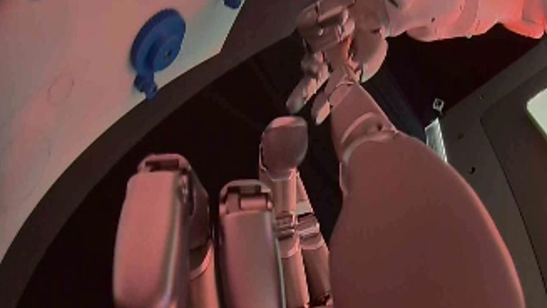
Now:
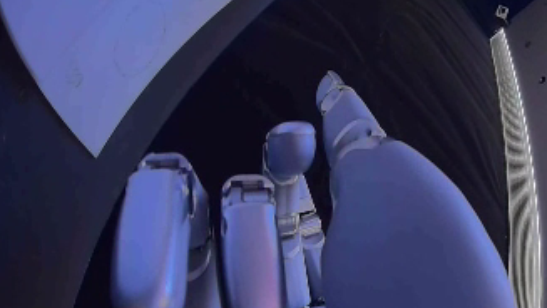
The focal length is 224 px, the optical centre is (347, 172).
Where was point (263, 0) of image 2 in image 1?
[186, 92]
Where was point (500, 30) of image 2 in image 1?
[435, 121]
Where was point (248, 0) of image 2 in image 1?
[166, 95]
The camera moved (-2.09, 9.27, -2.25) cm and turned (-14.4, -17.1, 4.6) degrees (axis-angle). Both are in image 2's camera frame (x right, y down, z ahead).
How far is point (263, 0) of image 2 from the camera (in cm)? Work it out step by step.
In image 1: (186, 92)
Lens distortion: too large to triangulate
Estimated depth ≈ 37.2 cm
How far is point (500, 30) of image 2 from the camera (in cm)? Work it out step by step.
In image 1: (435, 121)
Lens distortion: too large to triangulate
Estimated depth ≈ 246.3 cm
